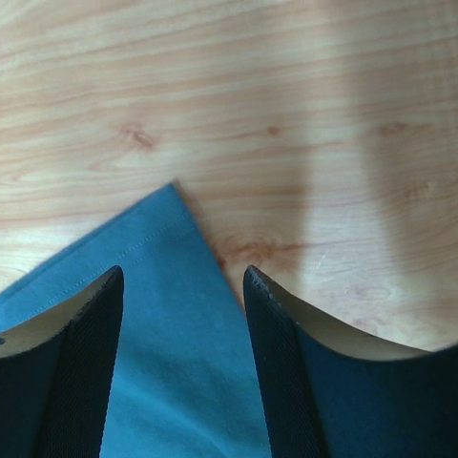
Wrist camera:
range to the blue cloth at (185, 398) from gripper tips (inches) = 3
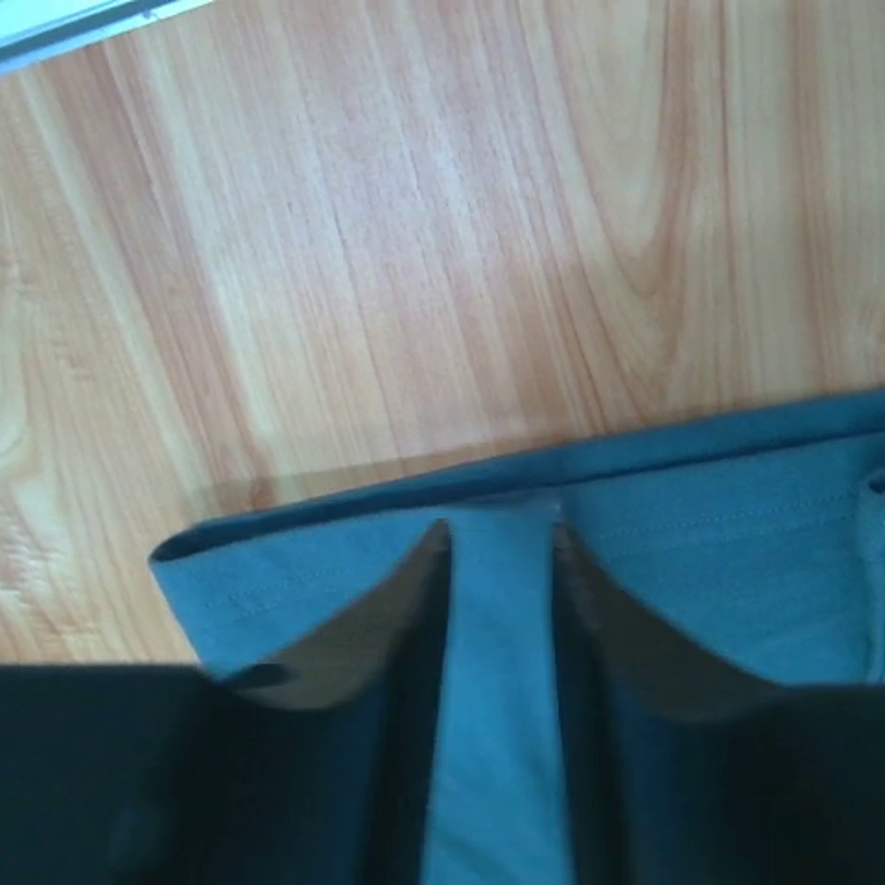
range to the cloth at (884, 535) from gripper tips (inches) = 4
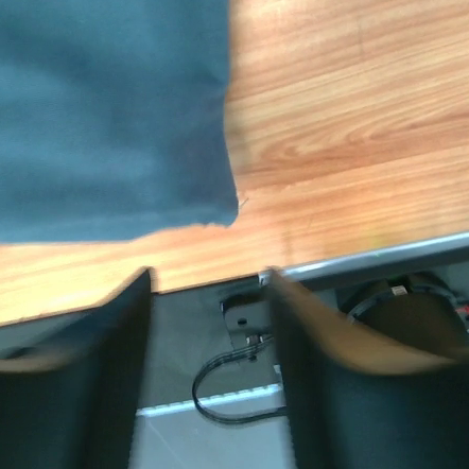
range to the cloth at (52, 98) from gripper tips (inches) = 4
